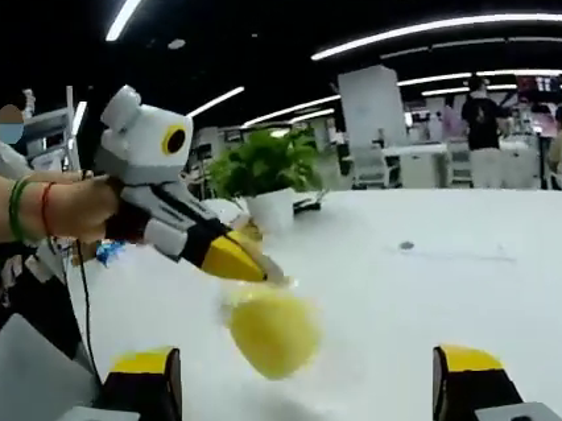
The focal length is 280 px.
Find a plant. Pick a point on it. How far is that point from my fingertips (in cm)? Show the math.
Where the fingertips would meet: pixel (329, 343), depth: about 12.8 cm
Plant: pixel (268, 164), depth: about 79.8 cm
Ahead = object depth - fingertip depth = 79.8 - 12.8 = 67.0 cm
Right of the fingertips: about -12.3 cm
Down from the fingertips: about -24.6 cm
Total distance = sqrt(ahead^2 + right^2 + down^2) = sqrt(67.0^2 + (-12.3)^2 + (-24.6)^2) = 72.4 cm
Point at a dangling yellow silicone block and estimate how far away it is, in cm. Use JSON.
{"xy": [273, 326], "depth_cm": 20.8}
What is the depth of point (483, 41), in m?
3.569
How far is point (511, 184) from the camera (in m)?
2.369
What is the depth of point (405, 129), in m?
5.372
